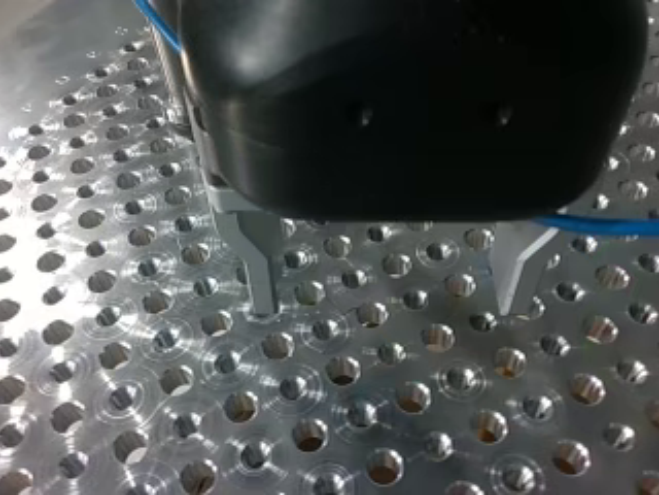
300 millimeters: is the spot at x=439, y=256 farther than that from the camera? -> no
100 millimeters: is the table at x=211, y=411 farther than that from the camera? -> yes
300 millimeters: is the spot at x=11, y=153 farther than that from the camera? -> no
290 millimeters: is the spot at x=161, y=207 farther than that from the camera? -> no
